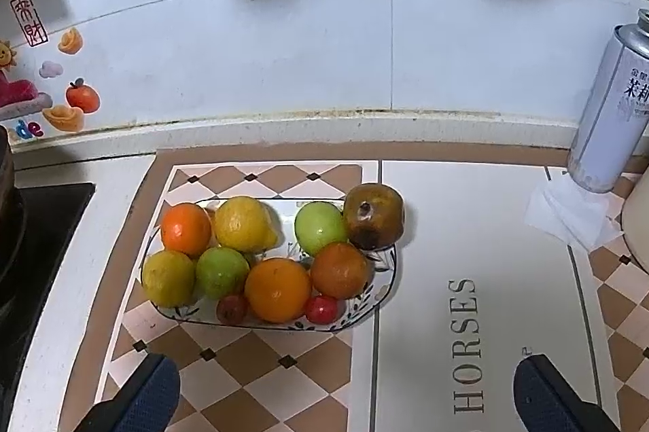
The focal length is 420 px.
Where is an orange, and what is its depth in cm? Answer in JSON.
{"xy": [278, 285], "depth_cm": 37.8}
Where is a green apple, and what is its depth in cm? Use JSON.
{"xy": [221, 266], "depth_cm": 39.6}
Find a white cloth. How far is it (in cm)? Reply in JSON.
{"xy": [572, 214], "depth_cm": 45.7}
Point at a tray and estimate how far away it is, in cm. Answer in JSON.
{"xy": [357, 310], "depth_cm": 40.3}
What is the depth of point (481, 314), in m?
0.409
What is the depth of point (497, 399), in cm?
35.8
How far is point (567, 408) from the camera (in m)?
0.082
